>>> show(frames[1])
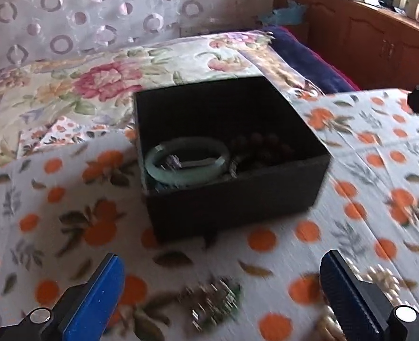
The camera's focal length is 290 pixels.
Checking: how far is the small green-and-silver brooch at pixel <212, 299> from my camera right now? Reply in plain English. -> Somewhere near 6.8 inches.
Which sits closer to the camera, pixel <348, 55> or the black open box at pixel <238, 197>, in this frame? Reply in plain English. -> the black open box at pixel <238, 197>
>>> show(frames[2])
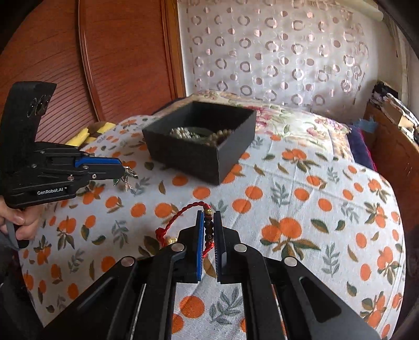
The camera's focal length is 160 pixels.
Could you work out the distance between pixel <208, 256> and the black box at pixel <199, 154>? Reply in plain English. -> About 4.2 inches apart.
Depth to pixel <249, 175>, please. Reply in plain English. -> It's roughly 8.1 inches from the lens.
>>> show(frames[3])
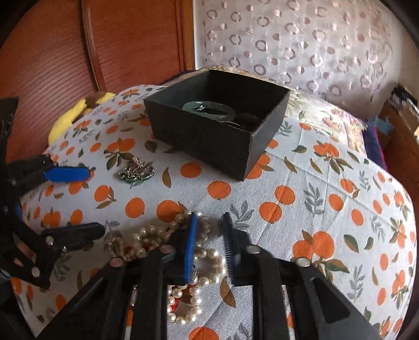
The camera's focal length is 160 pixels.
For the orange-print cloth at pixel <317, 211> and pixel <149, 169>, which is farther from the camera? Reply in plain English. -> Pixel <149, 169>, I'd say.
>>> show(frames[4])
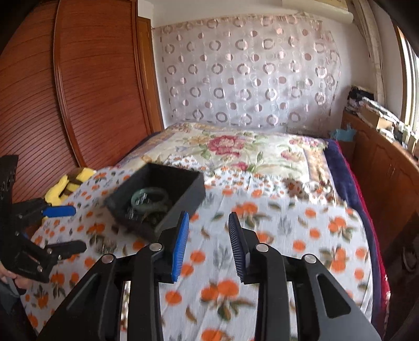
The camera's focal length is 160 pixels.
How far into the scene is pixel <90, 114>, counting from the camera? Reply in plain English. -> Roughly 29.1 inches from the viewpoint.
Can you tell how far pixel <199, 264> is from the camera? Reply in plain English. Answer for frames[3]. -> 4.1 inches, roughly.
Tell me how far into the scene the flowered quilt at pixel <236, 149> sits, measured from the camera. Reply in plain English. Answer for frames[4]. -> The camera is 40.3 inches from the flowered quilt at pixel <236, 149>.
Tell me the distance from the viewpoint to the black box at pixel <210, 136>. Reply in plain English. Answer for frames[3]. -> Around 5.3 inches.
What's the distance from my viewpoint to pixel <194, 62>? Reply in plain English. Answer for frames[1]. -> Close to 41.9 inches.
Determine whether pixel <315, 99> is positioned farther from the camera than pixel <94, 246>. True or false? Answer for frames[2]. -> true
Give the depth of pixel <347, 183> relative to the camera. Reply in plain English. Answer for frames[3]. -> That's 5.7 inches.
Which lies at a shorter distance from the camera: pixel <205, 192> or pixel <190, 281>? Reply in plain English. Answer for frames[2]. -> The closer one is pixel <190, 281>.
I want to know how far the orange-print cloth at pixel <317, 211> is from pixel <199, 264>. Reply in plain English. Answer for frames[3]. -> 4.5 inches
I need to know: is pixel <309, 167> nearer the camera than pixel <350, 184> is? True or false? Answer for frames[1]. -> true
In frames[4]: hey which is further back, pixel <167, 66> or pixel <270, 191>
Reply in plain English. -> That would be pixel <167, 66>.
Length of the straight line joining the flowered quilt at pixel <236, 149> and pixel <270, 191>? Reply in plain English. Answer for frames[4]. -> Around 17.4 inches.
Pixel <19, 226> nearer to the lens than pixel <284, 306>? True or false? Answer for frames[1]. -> false
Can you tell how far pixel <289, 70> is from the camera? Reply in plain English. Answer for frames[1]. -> Maybe 41.3 inches.
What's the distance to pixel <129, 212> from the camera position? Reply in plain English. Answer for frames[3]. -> Depth: 5.3 inches.
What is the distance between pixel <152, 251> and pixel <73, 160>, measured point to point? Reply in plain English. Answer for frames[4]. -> I get 39.7 inches.
